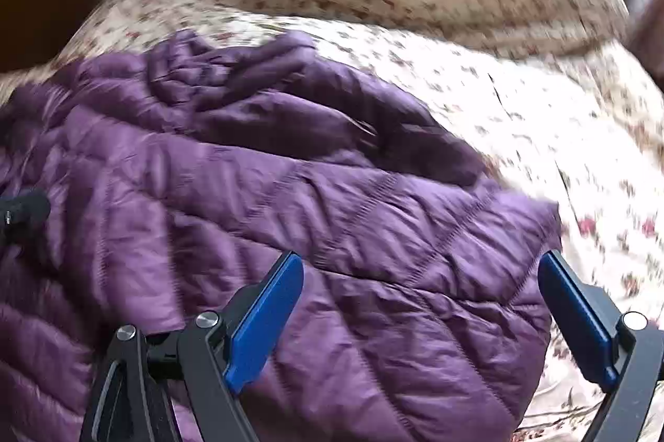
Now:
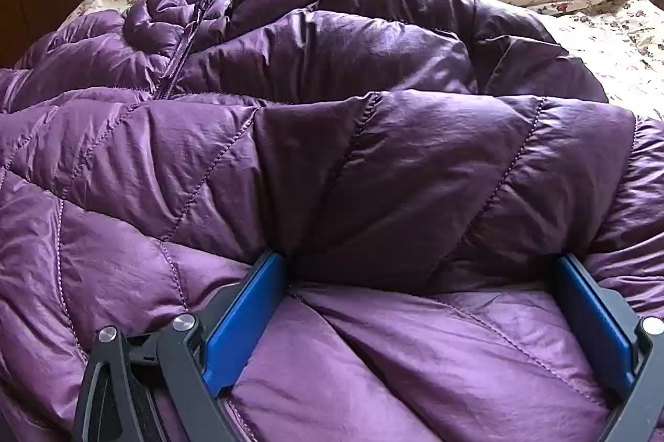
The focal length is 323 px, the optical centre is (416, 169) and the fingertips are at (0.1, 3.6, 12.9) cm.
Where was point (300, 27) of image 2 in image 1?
[266, 105]
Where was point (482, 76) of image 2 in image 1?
[384, 152]
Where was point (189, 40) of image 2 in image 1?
[194, 101]
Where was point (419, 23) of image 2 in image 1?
[346, 112]
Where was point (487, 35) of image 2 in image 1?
[390, 122]
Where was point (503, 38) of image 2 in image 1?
[400, 129]
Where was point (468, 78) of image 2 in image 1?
[373, 154]
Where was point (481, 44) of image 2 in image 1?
[384, 129]
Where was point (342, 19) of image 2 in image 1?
[294, 103]
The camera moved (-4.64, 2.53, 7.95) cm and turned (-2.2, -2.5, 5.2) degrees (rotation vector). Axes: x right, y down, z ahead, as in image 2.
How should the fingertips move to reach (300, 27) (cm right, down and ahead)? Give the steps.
In image 1: (266, 105)
Lens distortion: too large to triangulate
Estimated depth ~ 13.8 cm
Right of the camera ~ -5.6 cm
Down from the camera ~ -6.9 cm
Offset = (right, down, depth) - fingertips = (-5.6, -6.9, 13.8) - (0.1, 3.6, 12.9) = (-5.7, -10.5, 0.9) cm
Would the fingertips close on that exact spot? no
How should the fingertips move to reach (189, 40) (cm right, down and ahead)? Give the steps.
In image 1: (194, 101)
Lens distortion: too large to triangulate
Estimated depth ~ 14.0 cm
Right of the camera ~ -13.1 cm
Down from the camera ~ -7.4 cm
Offset = (right, down, depth) - fingertips = (-13.1, -7.4, 14.0) - (0.1, 3.6, 12.9) = (-13.2, -11.0, 1.1) cm
Would the fingertips close on that exact spot? no
